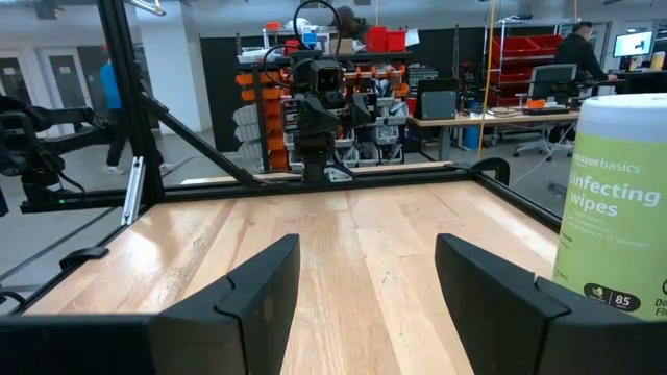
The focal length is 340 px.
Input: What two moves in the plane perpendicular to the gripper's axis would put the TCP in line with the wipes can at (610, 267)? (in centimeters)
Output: 23.9 to the right, 11.8 down
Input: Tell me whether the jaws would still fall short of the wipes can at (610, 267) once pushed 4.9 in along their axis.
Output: yes
